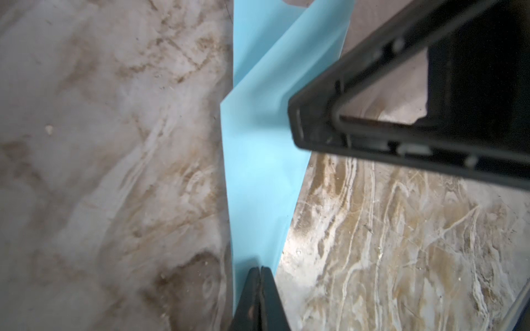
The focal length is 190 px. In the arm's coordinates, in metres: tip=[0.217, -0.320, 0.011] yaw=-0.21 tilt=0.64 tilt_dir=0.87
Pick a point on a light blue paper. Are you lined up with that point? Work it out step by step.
Light blue paper: pixel (258, 171)
Where the gripper would land if lowered vertically: (256, 278)
Gap right in the picture ≈ -0.001 m
Gap up in the picture ≈ 0.052 m
Picture right, in the arm's axes = (cos(yaw), sin(yaw)) = (cos(-0.21), sin(-0.21)) = (0.978, -0.208)
Picture up, in the arm's axes = (-sin(yaw), cos(yaw)) = (0.208, 0.978)
Move = gap right * picture right + gap up * picture up = -0.001 * (0.978, -0.208) + 0.052 * (0.208, 0.978) = (0.010, 0.051) m
Goal = tip + move = (0.217, -0.320) + (0.010, 0.051) = (0.227, -0.269) m
Distance to move = sqrt(0.010^2 + 0.051^2) = 0.052 m
Lined up (within 0.02 m)? 0.052 >= 0.02, so no
